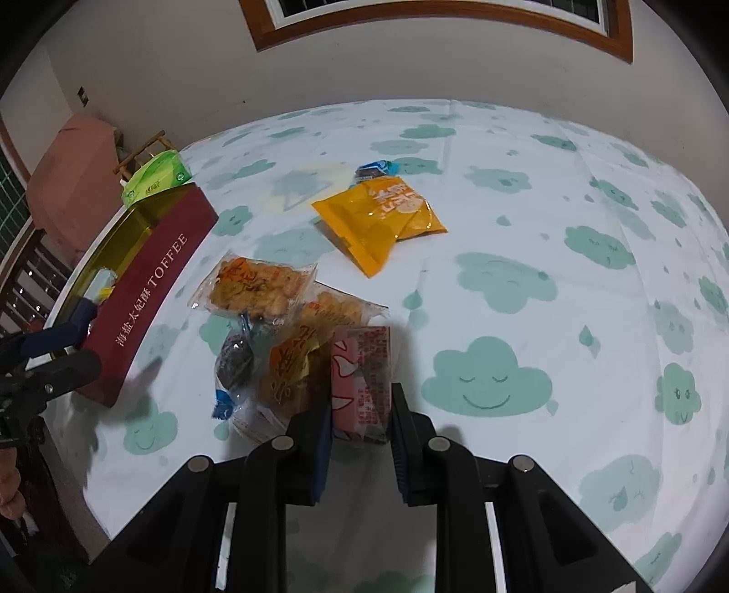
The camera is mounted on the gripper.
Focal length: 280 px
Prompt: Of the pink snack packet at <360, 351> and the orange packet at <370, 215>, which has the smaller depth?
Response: pink snack packet

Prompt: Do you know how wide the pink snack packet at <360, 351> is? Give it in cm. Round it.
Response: 2

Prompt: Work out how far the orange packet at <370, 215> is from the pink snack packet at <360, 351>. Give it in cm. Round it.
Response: 10

